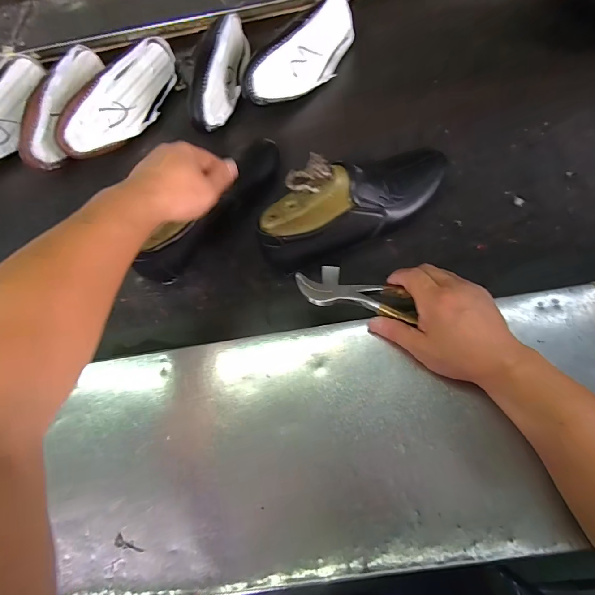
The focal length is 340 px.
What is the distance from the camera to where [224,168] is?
0.379m

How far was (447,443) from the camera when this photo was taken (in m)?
0.317

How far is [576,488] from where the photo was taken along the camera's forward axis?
0.848 ft

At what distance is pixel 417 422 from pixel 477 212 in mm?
295

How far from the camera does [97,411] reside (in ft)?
1.180

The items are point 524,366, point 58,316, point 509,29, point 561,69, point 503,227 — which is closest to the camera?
point 58,316

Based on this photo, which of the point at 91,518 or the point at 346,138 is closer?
the point at 91,518

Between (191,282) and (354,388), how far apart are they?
0.261 metres

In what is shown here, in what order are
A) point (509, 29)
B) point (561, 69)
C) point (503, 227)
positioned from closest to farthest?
point (503, 227) → point (561, 69) → point (509, 29)

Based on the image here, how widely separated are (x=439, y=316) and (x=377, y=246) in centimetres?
17.8

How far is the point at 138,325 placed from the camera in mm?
447

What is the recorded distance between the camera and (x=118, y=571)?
306 mm

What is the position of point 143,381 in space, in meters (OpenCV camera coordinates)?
(-0.166, 0.090, 0.369)

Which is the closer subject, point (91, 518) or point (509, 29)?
point (91, 518)

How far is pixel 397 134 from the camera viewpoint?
552mm

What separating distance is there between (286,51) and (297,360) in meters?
0.496

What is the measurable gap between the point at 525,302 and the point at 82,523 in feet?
1.613

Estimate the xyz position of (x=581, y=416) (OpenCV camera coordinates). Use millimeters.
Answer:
(220, 92, 265)

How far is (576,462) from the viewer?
25.7 centimetres

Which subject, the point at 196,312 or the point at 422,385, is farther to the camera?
the point at 196,312

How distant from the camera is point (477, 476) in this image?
30.4cm

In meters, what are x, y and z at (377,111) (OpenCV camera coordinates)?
(0.136, -0.315, 0.580)

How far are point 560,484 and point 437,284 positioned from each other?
186 mm
